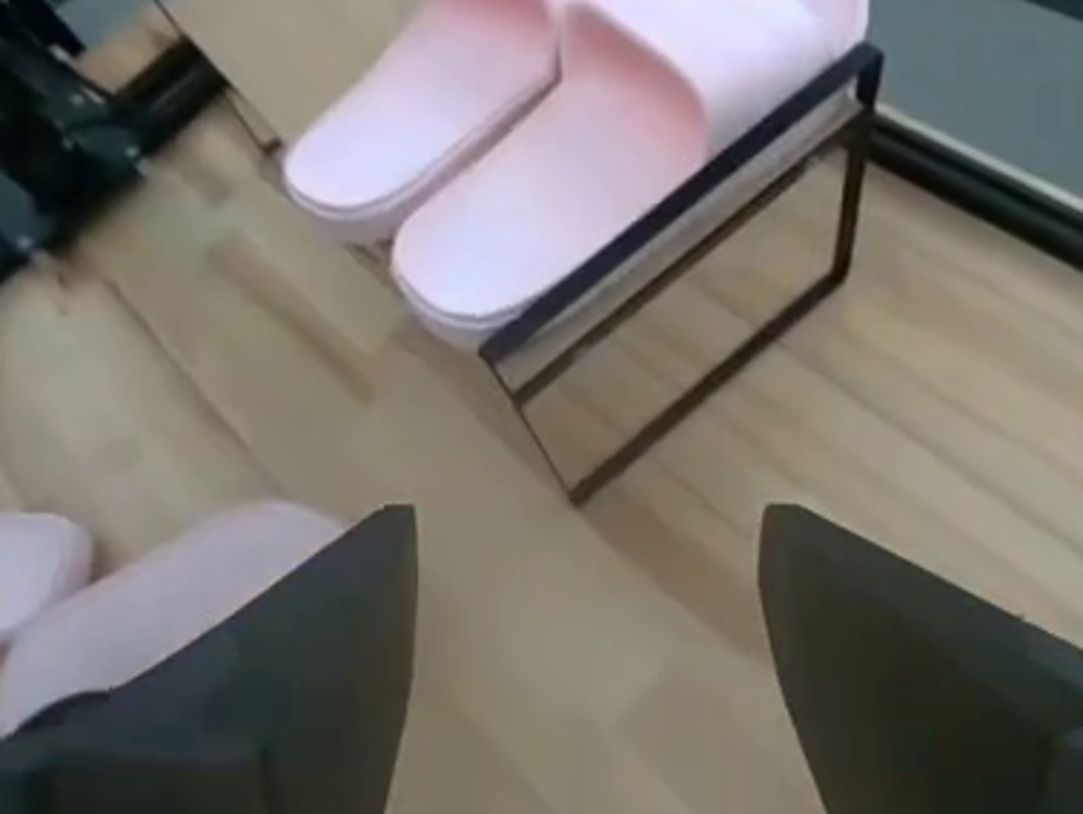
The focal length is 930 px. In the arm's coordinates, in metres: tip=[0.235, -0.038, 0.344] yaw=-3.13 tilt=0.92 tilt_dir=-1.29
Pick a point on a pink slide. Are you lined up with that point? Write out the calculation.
Pink slide: at (468, 67)
Spot straight below the gripper: (810, 798)
Offset right in the picture ≈ -0.100 m
Offset up in the picture ≈ 0.305 m
Picture right, in the arm's axes = (cos(yaw), sin(yaw)) = (cos(-3.13), sin(-3.13)) = (-1.000, -0.012)
Picture up, in the arm's axes = (-sin(yaw), cos(yaw)) = (0.012, -1.000)
Move = offset right × picture right + offset up × picture up = -0.100 × (-1.000, -0.012) + 0.305 × (0.012, -1.000) = (0.104, -0.304) m
Goal = tip + move = (0.235, -0.038) + (0.104, -0.304) = (0.339, -0.342) m
Distance to move = √(0.104² + (-0.304)²) = 0.321 m
Lined up (within 0.02 m)? 0.321 ≥ 0.02, so no
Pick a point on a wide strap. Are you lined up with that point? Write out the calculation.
Wide strap: at (714, 21)
Spot straight below the gripper: (810, 798)
Offset right in the picture ≈ 0.016 m, ignoring height (the point only appears left of the landing spot because of the viewpoint)
Offset up in the picture ≈ 0.267 m
Picture right, in the arm's axes = (cos(yaw), sin(yaw)) = (cos(-3.13), sin(-3.13)) = (-1.000, -0.012)
Picture up, in the arm's axes = (-sin(yaw), cos(yaw)) = (0.012, -1.000)
Move = offset right × picture right + offset up × picture up = 0.016 × (-1.000, -0.012) + 0.267 × (0.012, -1.000) = (-0.013, -0.267) m
Goal = tip + move = (0.235, -0.038) + (-0.013, -0.267) = (0.222, -0.305) m
Distance to move = √((-0.013)² + (-0.267)²) = 0.267 m
Lined up (within 0.02 m)? 0.267 ≥ 0.02, so no
